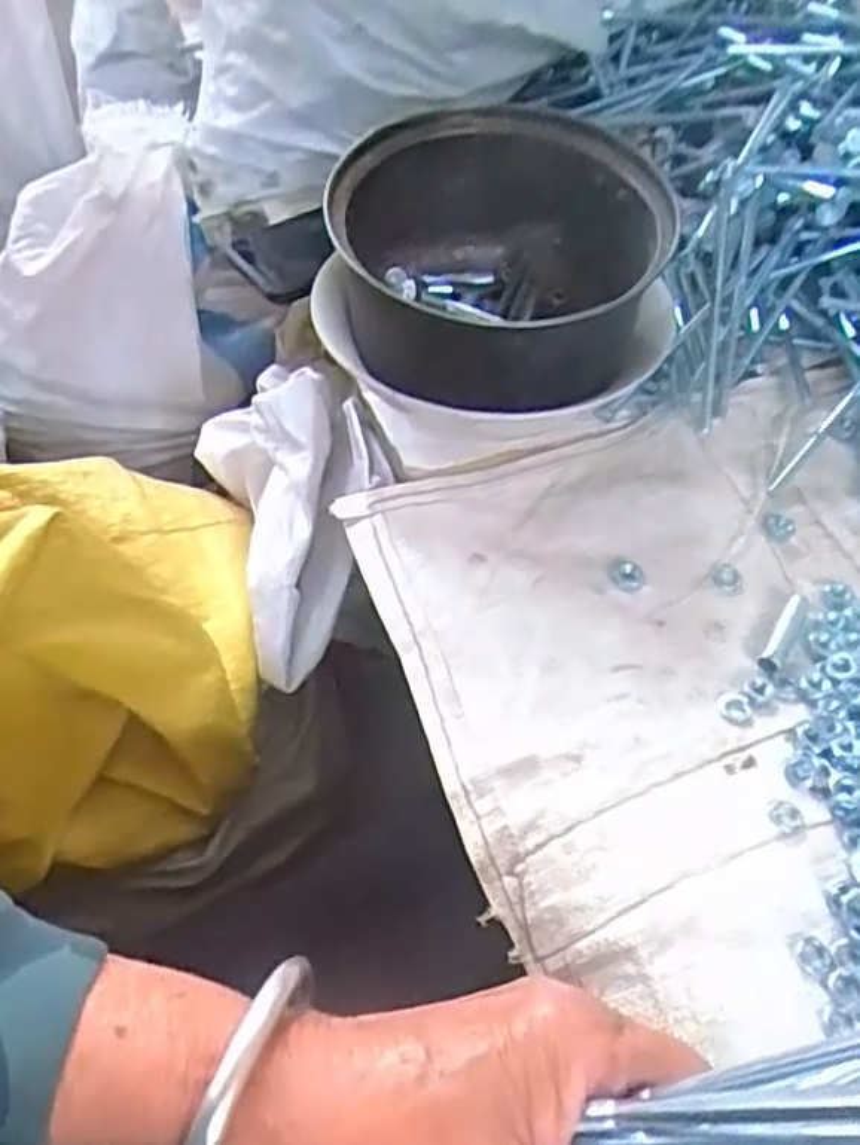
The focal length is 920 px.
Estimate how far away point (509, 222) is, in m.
0.446
